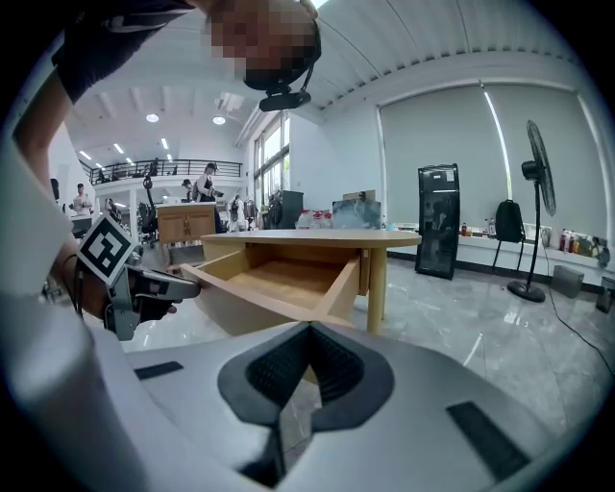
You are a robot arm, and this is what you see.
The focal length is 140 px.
Q: Quick one: depth of the point at (318, 223)?
A: Around 2.16 meters
Q: Please tell me the depth of the point at (264, 137) as seen from the camera.
A: Around 5.31 meters
Q: I want to know how far the point at (271, 274) is from the camera.
A: Around 0.41 meters
Q: Distance of the point at (366, 222) from the lens?
A: Around 1.77 meters
Q: camera to the point at (391, 137) distance pls
A: Around 1.83 meters
Q: Work out how far the point at (355, 322) is from the camera's viewpoint.
A: Around 0.72 meters
Q: what is distance between the point at (271, 274) and the point at (264, 137)
A: Around 7.22 meters
